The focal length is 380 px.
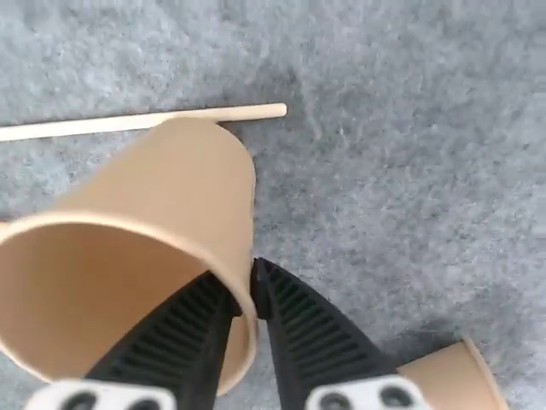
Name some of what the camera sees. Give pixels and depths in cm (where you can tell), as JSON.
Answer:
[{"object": "paper cup", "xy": [163, 222]}, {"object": "single chopstick", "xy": [146, 122], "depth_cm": 16.9}]

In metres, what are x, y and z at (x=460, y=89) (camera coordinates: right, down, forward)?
(0.080, -0.052, 0.173)

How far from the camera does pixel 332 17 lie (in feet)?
0.53

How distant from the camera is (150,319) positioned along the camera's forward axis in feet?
0.31

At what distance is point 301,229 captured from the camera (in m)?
0.19

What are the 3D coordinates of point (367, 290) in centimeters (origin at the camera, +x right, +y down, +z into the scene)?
(4.5, 4.5, 20.4)

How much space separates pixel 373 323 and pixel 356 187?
0.08 metres

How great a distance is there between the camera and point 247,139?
0.574ft

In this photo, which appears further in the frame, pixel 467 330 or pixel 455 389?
pixel 467 330

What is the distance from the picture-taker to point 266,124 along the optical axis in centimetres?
17.3

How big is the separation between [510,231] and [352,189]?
0.09 metres

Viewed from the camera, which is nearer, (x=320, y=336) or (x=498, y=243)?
(x=320, y=336)

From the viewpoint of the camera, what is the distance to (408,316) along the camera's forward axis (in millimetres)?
211

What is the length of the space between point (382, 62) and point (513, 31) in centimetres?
5.8

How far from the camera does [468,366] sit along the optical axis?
0.18 metres

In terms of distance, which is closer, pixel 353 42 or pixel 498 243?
pixel 353 42

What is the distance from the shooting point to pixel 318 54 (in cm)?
16.5

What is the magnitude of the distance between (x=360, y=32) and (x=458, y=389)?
0.534ft
